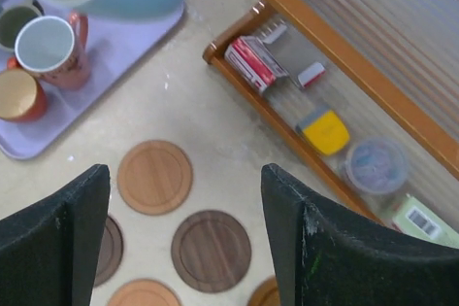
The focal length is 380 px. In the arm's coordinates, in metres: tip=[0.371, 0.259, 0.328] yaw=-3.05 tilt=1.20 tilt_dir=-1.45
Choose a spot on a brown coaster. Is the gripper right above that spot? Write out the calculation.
Brown coaster: pixel (211, 251)
Going straight down, the gripper lands at: (207, 223)
Offset right in the picture ≈ 0.003 m
Offset up in the picture ≈ -0.030 m
Picture right, in the arm's axes = (cos(yaw), sin(yaw)) = (cos(-3.05), sin(-3.05)) = (-0.996, -0.091)
Picture up, in the arm's axes = (-sin(yaw), cos(yaw)) = (0.091, -0.996)
Move = offset right * picture right + offset up * picture up = 0.003 * (-0.996, -0.091) + (-0.030) * (0.091, -0.996) = (-0.006, 0.030) m
New position = tip + move = (0.371, 0.259) + (-0.006, 0.030) = (0.365, 0.289) m
Distance to move = sqrt((-0.006)^2 + 0.030^2) = 0.031 m
Lined up (within 0.02 m)? 0.031 >= 0.02, so no
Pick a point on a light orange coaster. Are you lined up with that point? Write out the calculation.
Light orange coaster: pixel (154, 179)
Going straight down, the gripper lands at: (207, 223)
Offset right in the picture ≈ -0.063 m
Offset up in the picture ≈ 0.052 m
Picture right, in the arm's axes = (cos(yaw), sin(yaw)) = (cos(-3.05), sin(-3.05)) = (-0.996, -0.091)
Picture up, in the arm's axes = (-sin(yaw), cos(yaw)) = (0.091, -0.996)
Move = offset right * picture right + offset up * picture up = -0.063 * (-0.996, -0.091) + 0.052 * (0.091, -0.996) = (0.067, -0.046) m
New position = tip + move = (0.371, 0.259) + (0.067, -0.046) = (0.438, 0.213) m
Distance to move = sqrt(0.067^2 + (-0.046)^2) = 0.081 m
Lined up (within 0.02 m)? 0.081 >= 0.02, so no
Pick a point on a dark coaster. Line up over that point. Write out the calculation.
Dark coaster: pixel (111, 251)
Going straight down, the gripper lands at: (207, 223)
Offset right in the picture ≈ -0.112 m
Offset up in the picture ≈ -0.031 m
Picture right, in the arm's axes = (cos(yaw), sin(yaw)) = (cos(-3.05), sin(-3.05)) = (-0.996, -0.091)
Picture up, in the arm's axes = (-sin(yaw), cos(yaw)) = (0.091, -0.996)
Move = offset right * picture right + offset up * picture up = -0.112 * (-0.996, -0.091) + (-0.031) * (0.091, -0.996) = (0.109, 0.041) m
New position = tip + move = (0.371, 0.259) + (0.109, 0.041) = (0.480, 0.300) m
Distance to move = sqrt(0.109^2 + 0.041^2) = 0.116 m
Lined up to begin with (within 0.02 m)? 0.116 >= 0.02, so no
